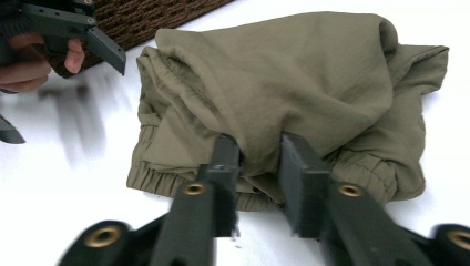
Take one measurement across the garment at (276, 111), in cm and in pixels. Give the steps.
Actual span ≈ 21.1 cm
Endpoints: (139, 111), (421, 111)
Span in pixels = 421 - 139 = 282 px
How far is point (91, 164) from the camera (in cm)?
21.2
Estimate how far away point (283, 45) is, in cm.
16.8
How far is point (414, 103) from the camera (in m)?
0.17
